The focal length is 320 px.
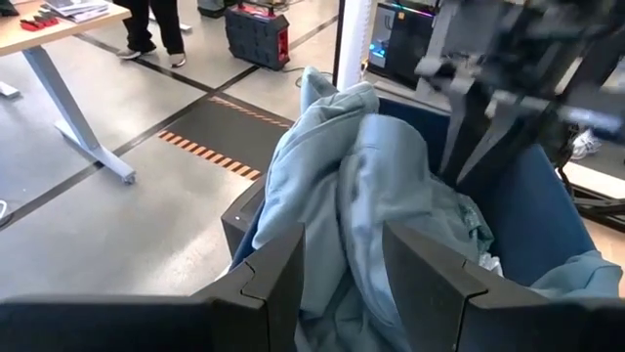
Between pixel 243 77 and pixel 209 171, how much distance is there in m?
1.03

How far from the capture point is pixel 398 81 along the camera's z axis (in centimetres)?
248.1

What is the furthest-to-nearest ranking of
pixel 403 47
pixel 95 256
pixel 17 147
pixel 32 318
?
pixel 403 47, pixel 17 147, pixel 95 256, pixel 32 318

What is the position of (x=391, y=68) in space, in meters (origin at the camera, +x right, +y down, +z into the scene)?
(0.605, -0.873, 2.504)

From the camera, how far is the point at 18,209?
4.907 feet

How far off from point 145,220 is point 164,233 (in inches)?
5.07

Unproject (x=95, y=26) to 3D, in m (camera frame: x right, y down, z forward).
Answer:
(-0.818, -0.566, 1.164)

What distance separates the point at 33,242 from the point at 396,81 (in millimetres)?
2419

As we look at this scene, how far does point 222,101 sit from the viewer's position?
2199mm

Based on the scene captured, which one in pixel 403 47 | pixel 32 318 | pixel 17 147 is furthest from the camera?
pixel 403 47

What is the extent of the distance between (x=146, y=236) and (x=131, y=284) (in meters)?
0.23

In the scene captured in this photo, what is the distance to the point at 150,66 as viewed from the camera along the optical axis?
2.51 m

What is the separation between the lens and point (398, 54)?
94.16 inches

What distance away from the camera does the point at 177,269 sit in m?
1.33

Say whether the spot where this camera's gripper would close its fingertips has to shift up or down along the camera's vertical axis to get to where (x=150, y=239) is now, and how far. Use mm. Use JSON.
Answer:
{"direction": "down", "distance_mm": 252}

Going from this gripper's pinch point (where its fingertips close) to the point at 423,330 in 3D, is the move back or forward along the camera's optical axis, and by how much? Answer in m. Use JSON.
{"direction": "back", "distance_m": 0.034}

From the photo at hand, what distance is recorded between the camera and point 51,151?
1783 millimetres

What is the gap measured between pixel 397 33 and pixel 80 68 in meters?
2.45

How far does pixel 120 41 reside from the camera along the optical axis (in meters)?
2.81

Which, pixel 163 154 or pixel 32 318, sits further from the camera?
pixel 163 154

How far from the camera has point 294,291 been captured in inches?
3.12

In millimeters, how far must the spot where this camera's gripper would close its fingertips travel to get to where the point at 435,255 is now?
38

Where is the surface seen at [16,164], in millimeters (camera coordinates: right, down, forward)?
(-1621, -77, 1697)

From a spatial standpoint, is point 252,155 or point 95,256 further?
point 252,155

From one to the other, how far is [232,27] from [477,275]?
9.242 ft

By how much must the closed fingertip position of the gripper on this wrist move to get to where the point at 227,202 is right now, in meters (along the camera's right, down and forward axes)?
(-0.447, 0.100, 1.464)
